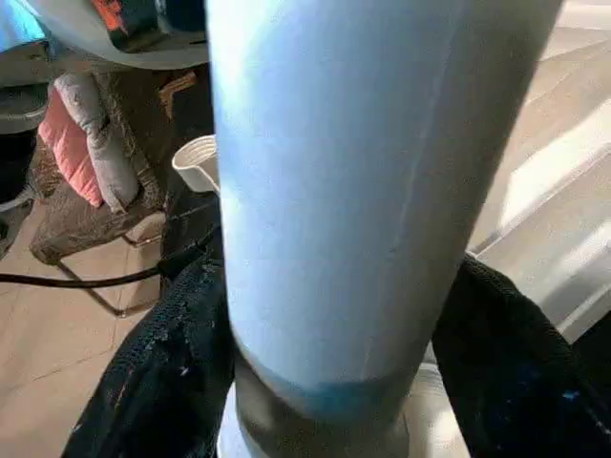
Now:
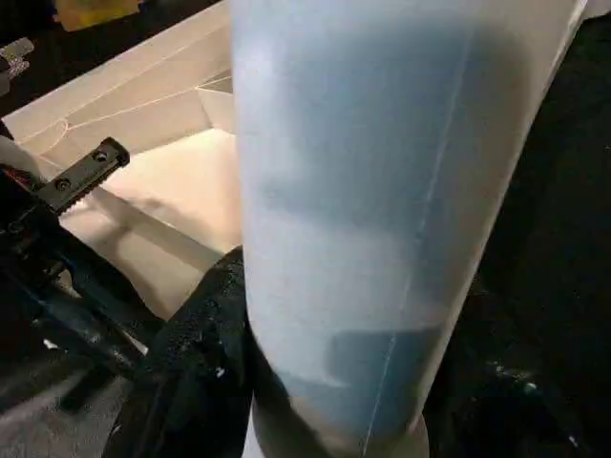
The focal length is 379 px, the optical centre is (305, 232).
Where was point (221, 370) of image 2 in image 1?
on the gripper
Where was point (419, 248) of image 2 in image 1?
moved
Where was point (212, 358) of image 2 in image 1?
on the gripper
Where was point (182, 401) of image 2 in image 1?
on the gripper
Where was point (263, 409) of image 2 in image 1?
on the gripper
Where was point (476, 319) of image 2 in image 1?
on the gripper
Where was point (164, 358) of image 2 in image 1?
on the gripper
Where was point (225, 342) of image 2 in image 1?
on the gripper
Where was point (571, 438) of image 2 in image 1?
on the gripper
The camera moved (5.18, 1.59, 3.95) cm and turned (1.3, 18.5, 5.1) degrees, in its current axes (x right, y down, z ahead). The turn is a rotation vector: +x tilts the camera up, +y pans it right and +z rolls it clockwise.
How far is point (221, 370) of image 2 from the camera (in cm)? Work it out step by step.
Match in image 1: it moves with the camera, so can't triangulate
Estimated depth ≈ 6.6 cm
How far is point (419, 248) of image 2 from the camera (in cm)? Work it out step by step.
Match in image 1: it moved, so can't triangulate
Estimated depth ≈ 5.3 cm
